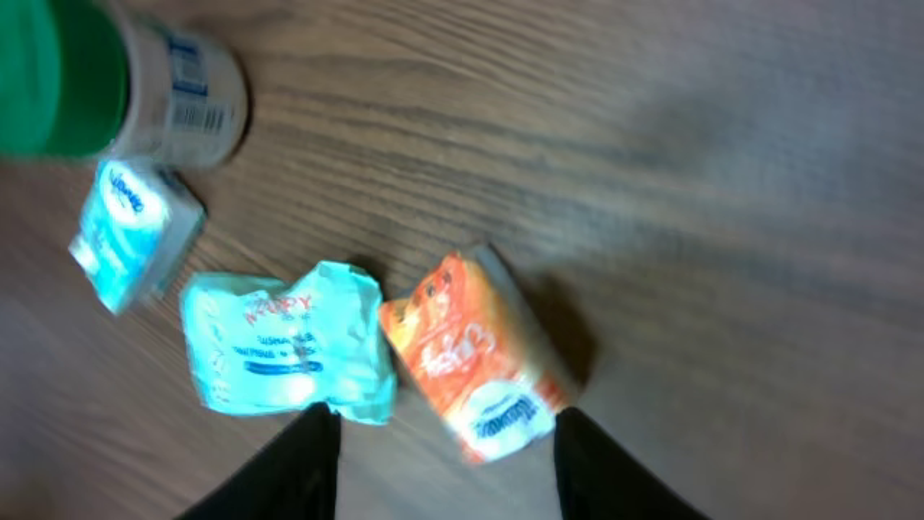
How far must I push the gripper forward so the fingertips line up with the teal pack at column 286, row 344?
100mm.
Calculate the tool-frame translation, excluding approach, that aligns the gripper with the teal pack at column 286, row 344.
Left by 76mm / down by 50mm.
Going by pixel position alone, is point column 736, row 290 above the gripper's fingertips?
Yes.
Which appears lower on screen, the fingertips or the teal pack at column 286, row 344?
The fingertips.
